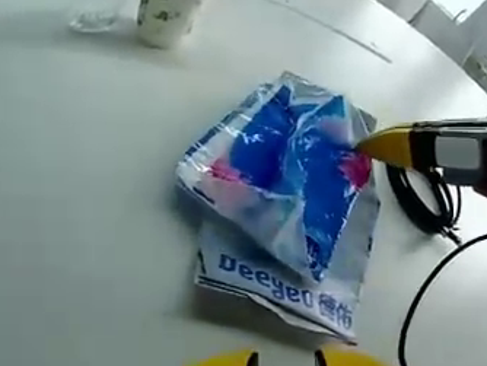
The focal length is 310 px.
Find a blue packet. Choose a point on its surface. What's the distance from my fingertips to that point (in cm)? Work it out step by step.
Where the fingertips would meet: at (281, 335), depth ≈ 12.4 cm
Blue packet: at (276, 168), depth ≈ 19.7 cm
Ahead = object depth - fingertip depth = 19.7 - 12.4 = 7.3 cm
Right of the fingertips ≈ -0.5 cm
Down from the fingertips ≈ -8.1 cm
Straight-line distance = √(ahead² + right² + down²) = √(7.3² + (-0.5)² + (-8.1)²) = 10.9 cm
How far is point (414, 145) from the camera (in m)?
0.196
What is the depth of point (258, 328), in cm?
16.0
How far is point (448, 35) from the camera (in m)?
1.375
